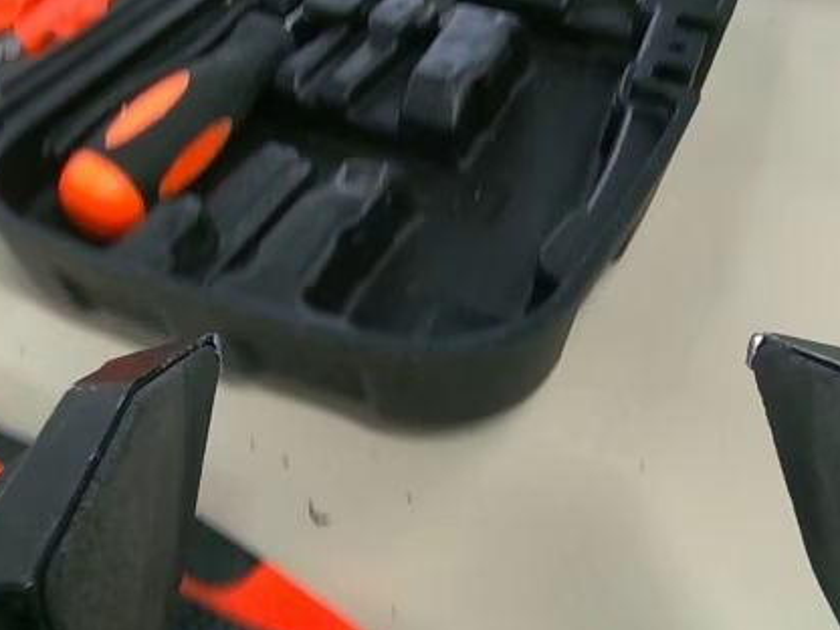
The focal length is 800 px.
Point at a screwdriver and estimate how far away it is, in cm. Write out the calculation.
Location: (170, 132)
Edge pixels: (155, 82), (221, 153)
Apparent span = √((221 - 155)² + (153 - 82)²) = 97 px
True span ≈ 2.4 cm
Distance from the camera = focal length · true span / apparent span = 800 · 2.4 / 97 = 19.8 cm
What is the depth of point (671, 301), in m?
0.176
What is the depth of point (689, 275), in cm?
18.1
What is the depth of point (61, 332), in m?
0.172
